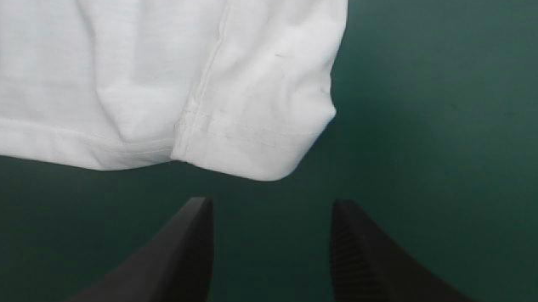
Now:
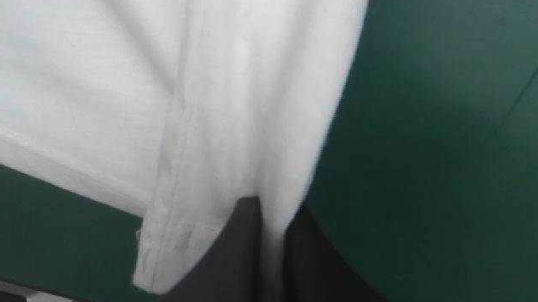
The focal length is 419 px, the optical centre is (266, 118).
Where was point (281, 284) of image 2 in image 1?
on the gripper
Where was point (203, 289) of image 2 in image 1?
on the gripper
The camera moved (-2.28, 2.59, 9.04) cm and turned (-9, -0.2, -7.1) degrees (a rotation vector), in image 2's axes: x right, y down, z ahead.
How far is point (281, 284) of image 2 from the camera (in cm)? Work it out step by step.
Match in image 1: it moves with the camera, so can't triangulate
Depth ≈ 10.5 cm
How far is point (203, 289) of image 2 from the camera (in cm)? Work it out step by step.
Match in image 1: it moves with the camera, so can't triangulate
Depth ≈ 7.4 cm
